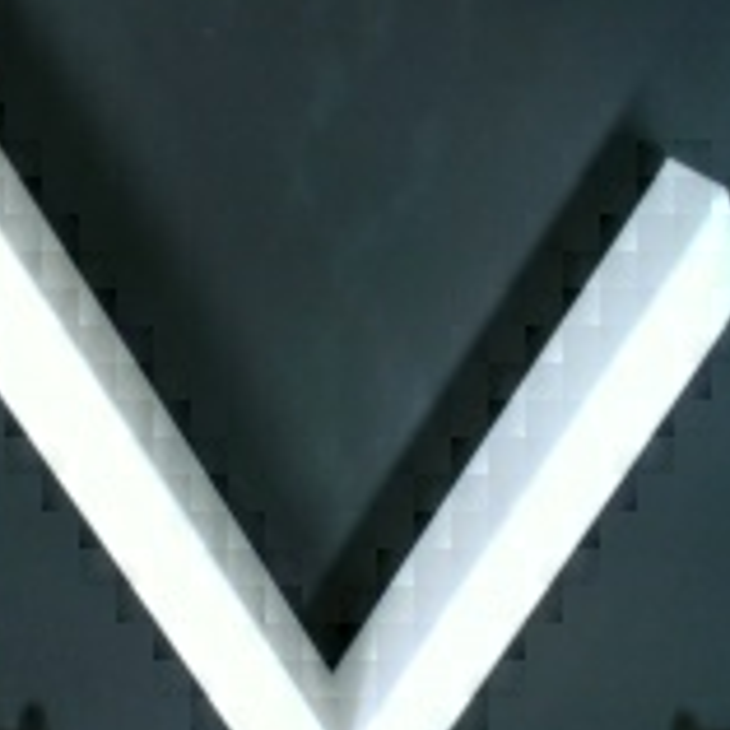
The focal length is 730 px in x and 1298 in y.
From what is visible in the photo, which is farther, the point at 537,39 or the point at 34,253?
the point at 537,39

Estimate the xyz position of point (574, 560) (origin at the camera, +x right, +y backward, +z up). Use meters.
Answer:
(0.076, -0.272, -0.040)

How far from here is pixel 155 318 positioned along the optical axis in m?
0.228

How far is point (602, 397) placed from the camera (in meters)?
0.226

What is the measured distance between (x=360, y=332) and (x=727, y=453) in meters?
0.139

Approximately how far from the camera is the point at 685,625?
0.941 ft

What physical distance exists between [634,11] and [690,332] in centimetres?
6.0

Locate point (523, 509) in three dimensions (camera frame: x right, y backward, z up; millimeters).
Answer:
(48, -228, -25)

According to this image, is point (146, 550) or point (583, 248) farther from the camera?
point (583, 248)

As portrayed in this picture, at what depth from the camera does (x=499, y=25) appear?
0.763 feet

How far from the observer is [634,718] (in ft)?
0.952

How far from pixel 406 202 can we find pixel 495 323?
0.039 meters

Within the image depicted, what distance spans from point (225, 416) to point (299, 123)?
5.9cm

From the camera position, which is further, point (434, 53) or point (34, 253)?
point (434, 53)

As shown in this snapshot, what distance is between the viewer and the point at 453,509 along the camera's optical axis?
0.251m

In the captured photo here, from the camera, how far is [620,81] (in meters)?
0.243

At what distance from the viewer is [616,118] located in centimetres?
24.5

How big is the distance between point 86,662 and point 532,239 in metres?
0.170

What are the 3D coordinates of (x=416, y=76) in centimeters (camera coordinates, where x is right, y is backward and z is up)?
(1.6, -23.0, 5.0)

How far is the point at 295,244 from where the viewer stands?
23.2 cm

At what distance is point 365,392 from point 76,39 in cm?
10.8
